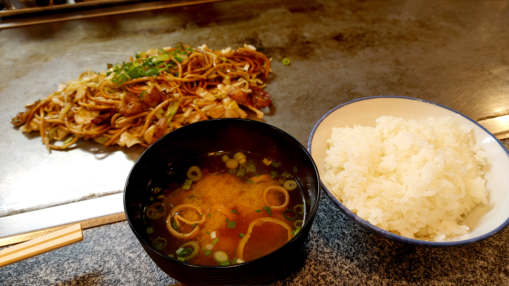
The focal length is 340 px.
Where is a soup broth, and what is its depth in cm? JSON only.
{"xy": [225, 209], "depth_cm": 21.7}
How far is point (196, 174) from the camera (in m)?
0.238
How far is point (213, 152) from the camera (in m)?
0.250
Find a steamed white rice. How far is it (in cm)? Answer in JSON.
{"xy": [407, 175], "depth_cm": 21.2}
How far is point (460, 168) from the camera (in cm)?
21.3
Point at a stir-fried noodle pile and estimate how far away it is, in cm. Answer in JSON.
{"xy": [150, 95], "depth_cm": 33.8}
